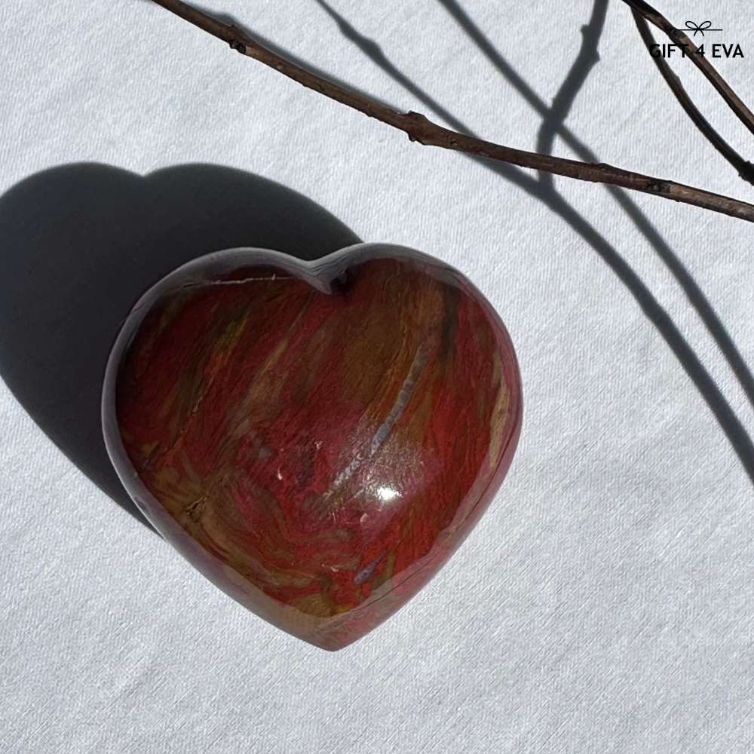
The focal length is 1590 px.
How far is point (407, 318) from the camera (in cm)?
27.9
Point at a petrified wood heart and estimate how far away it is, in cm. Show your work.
Location: (314, 425)
Endpoints: (102, 404), (513, 449)
Size in pixels = sqrt((513 - 102)^2 + (449 - 404)^2) = 413 px
Actual size ≈ 7.2 cm
Distance = focal length * actual size / size in pixels = 1590 * 7.2 / 413 = 27.7 cm
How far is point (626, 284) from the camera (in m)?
0.327
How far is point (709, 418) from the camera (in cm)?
32.8
